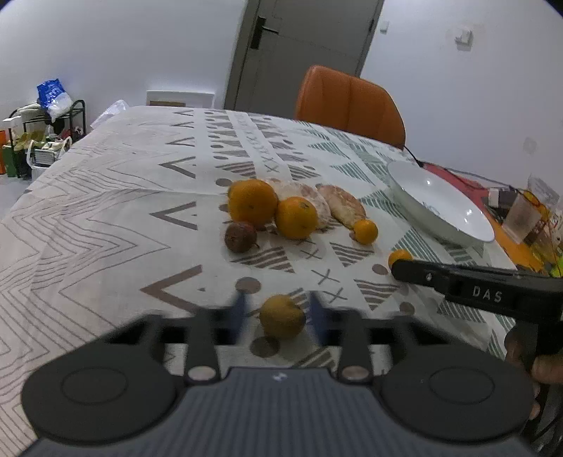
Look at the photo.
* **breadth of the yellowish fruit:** 26 mm
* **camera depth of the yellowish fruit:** 140 mm
